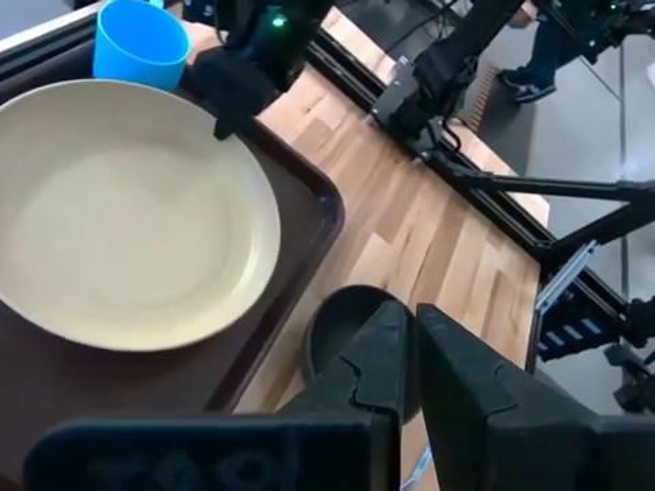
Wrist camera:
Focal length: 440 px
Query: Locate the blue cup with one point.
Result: column 141, row 42
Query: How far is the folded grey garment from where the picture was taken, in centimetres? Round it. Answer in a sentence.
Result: There isn't a folded grey garment in this view.
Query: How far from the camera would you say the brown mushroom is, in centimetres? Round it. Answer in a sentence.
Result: This photo doesn't show any brown mushroom.
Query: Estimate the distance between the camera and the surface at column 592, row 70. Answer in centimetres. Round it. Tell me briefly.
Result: About 417 cm.
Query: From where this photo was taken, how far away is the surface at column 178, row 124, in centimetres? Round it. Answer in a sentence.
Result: The camera is 47 cm from the surface at column 178, row 124.
